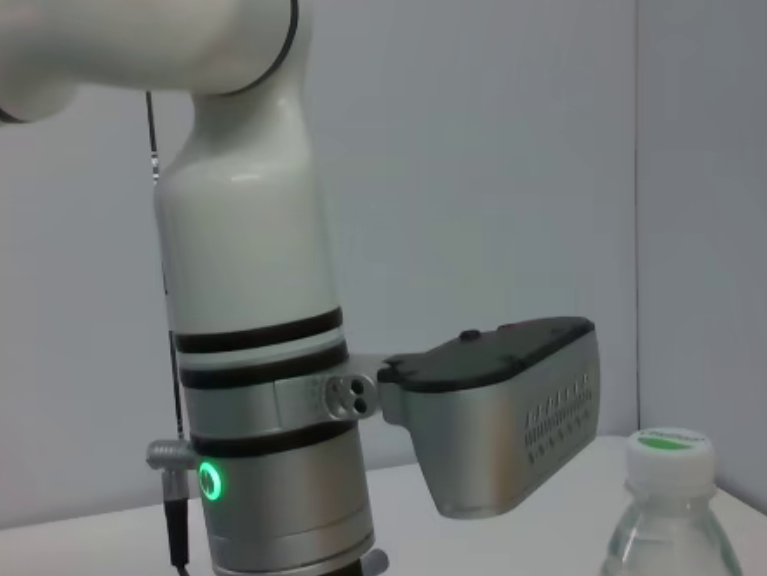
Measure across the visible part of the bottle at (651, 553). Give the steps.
True span: about 4.6 cm
Opposite edges: (607, 553), (734, 553)
Span in pixels = 734 - 607 = 127 px
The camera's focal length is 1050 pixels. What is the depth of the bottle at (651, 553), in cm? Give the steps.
Distance = focal length * true span / span in pixels = 1050 * 4.6 / 127 = 38.0 cm
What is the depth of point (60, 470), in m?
0.81
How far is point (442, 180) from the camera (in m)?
0.86
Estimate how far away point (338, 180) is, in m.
0.83
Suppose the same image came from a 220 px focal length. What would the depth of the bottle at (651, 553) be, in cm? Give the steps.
Distance = focal length * true span / span in pixels = 220 * 4.6 / 127 = 8.0 cm
